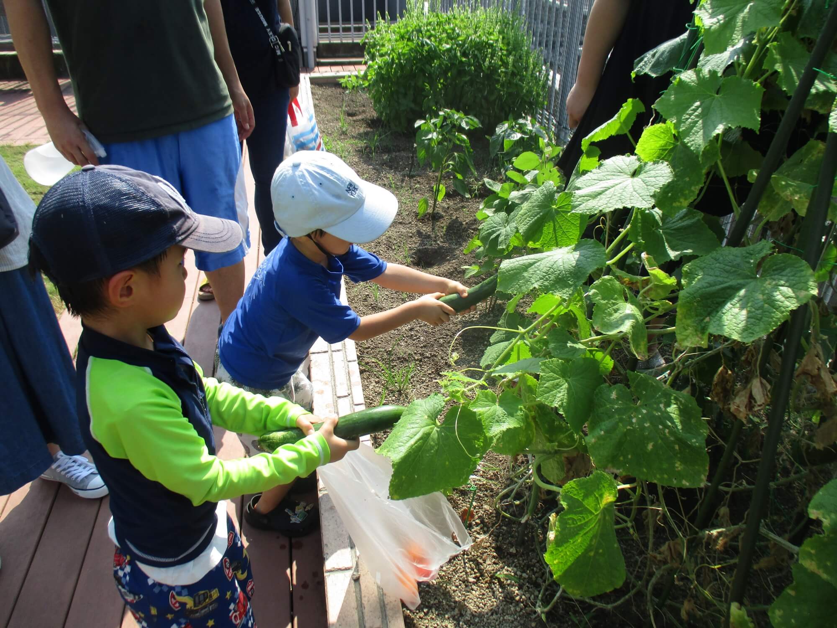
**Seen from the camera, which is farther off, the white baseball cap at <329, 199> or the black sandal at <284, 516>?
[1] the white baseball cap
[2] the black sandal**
[2]

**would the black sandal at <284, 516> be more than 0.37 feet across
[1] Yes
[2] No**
[2]

